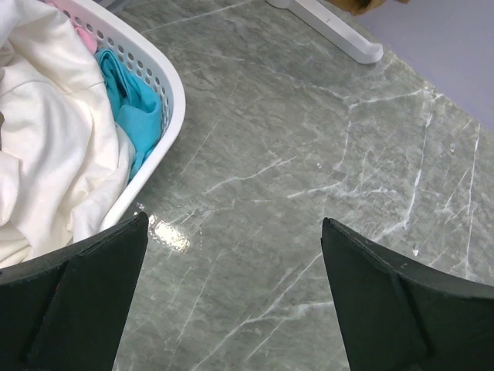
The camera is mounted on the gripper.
If the basket near <144, 61> slid sideways at a constant speed, which way, right or left, would get it out of the photo sooner?
=> Left
Does the part of the turquoise cloth near <136, 104> lie within pixel columns 0 to width / 2?
=> Yes
